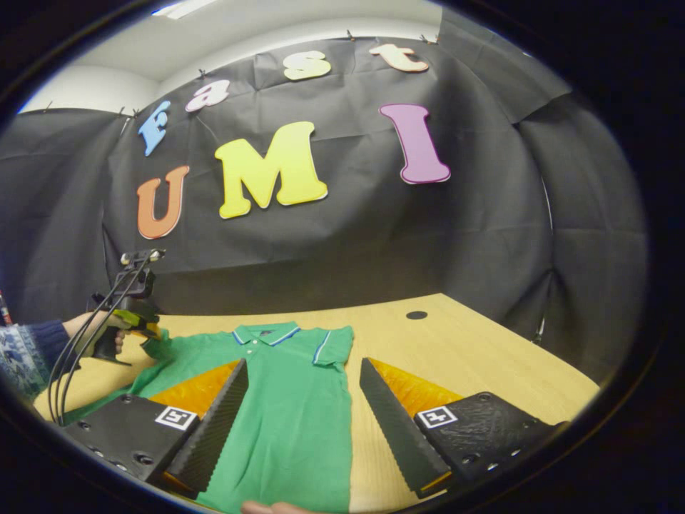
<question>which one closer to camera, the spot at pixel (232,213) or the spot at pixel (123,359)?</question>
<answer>spot at pixel (123,359)</answer>
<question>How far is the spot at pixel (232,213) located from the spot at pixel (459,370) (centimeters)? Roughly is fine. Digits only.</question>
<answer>73</answer>
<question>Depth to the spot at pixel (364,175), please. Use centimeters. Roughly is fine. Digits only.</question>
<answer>60</answer>
